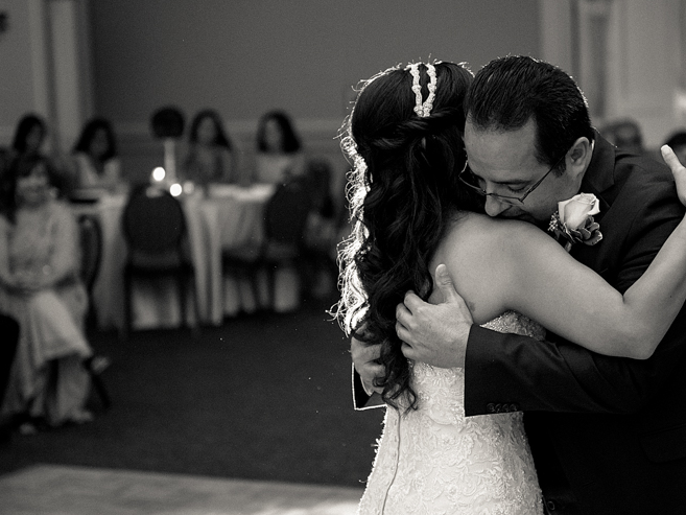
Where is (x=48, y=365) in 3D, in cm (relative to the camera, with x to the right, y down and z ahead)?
(-147, 54, 587)

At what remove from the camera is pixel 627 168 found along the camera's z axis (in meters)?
1.77

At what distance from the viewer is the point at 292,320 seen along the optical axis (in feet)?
29.3

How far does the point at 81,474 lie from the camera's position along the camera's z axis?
16.2 feet

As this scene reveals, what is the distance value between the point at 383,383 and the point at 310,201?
716cm

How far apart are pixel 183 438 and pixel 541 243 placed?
406cm

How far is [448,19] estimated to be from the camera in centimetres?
1113

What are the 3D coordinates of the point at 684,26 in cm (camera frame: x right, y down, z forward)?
(373, -252, 1282)

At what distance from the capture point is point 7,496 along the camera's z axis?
4633mm

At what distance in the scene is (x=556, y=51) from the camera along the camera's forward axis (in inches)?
352

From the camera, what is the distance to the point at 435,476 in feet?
5.81

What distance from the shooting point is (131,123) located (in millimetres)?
12497

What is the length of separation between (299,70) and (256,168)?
178cm

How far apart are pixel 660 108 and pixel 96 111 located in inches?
242

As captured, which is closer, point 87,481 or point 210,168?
point 87,481

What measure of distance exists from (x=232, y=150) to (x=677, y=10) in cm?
529

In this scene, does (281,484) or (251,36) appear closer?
(281,484)

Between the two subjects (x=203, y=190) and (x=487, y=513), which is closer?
(x=487, y=513)

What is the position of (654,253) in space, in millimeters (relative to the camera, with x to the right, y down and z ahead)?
(443, -6, 1670)

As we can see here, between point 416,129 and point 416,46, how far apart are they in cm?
978

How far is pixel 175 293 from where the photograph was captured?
8.70 m

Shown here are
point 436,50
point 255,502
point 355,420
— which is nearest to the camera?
point 255,502

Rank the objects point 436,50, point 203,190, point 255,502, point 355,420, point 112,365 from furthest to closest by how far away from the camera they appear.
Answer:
point 436,50 → point 203,190 → point 112,365 → point 355,420 → point 255,502
